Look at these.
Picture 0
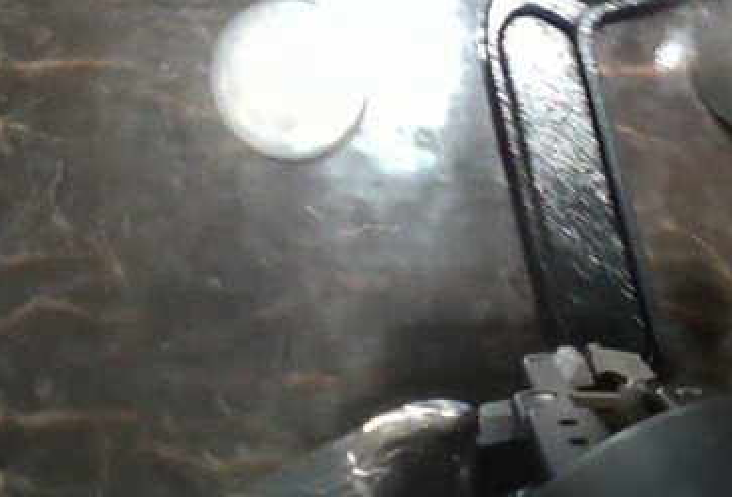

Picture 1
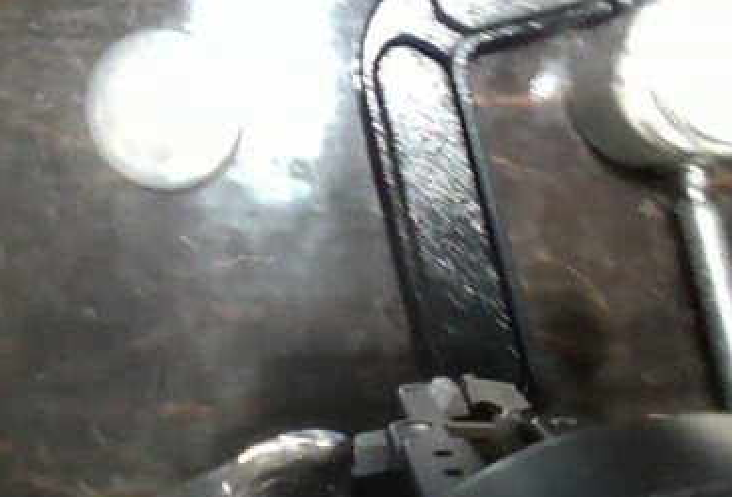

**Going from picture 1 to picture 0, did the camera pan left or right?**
left

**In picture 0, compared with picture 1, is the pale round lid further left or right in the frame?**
right

